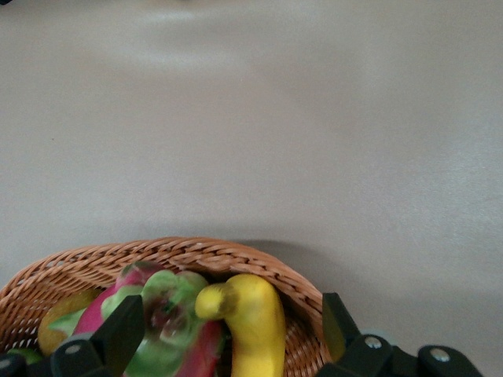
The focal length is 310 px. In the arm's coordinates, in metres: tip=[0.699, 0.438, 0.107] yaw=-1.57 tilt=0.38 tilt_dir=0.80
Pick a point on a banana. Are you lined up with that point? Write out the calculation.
Banana: at (247, 301)
Spot straight below the gripper: (233, 300)
Error right in the picture ≈ 0.001 m
Error up in the picture ≈ -0.005 m
Picture right, in the arm's axes = (cos(yaw), sin(yaw)) = (cos(-1.57), sin(-1.57)) = (0.001, -1.000)
Picture up, in the arm's axes = (-sin(yaw), cos(yaw)) = (1.000, 0.001)
Move = error right * picture right + error up * picture up = 0.001 * (0.001, -1.000) + (-0.005) * (1.000, 0.001) = (-0.005, -0.001) m
New position = tip + move = (0.699, 0.438) + (-0.005, -0.001) = (0.694, 0.437) m
Length of the move = sqrt((-0.005)^2 + (-0.001)^2) = 0.005 m
Lined up (within 0.02 m)? 0.005 < 0.02, so yes
